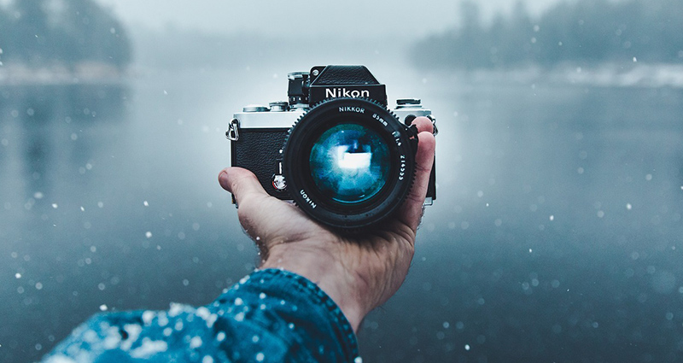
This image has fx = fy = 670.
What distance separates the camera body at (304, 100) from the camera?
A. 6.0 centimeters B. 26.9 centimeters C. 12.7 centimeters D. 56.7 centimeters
D
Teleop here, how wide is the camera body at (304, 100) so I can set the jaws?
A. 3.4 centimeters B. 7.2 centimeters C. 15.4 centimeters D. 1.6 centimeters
C
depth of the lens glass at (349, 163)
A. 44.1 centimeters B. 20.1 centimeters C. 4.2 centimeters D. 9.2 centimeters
A
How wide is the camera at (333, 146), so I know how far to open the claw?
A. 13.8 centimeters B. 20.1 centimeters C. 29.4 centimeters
A
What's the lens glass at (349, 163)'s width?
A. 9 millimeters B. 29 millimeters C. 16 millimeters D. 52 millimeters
D
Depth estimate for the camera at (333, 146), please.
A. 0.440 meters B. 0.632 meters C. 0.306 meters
A
